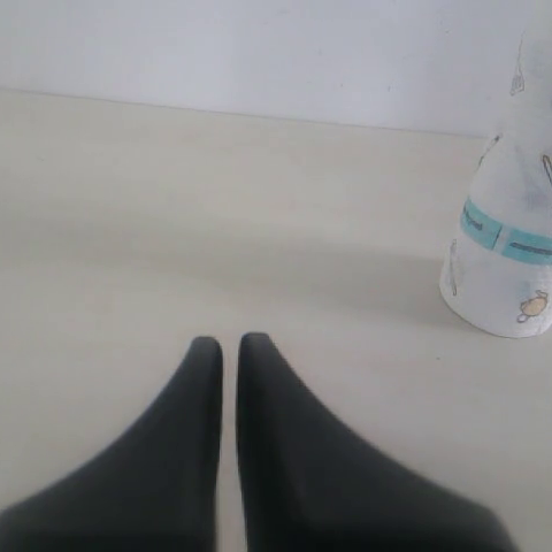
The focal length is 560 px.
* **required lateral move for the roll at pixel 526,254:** right
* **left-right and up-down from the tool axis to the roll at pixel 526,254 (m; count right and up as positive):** 0.18, -0.05
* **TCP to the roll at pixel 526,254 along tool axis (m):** 0.23
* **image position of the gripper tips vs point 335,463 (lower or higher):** higher
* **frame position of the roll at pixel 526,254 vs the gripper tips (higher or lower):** higher
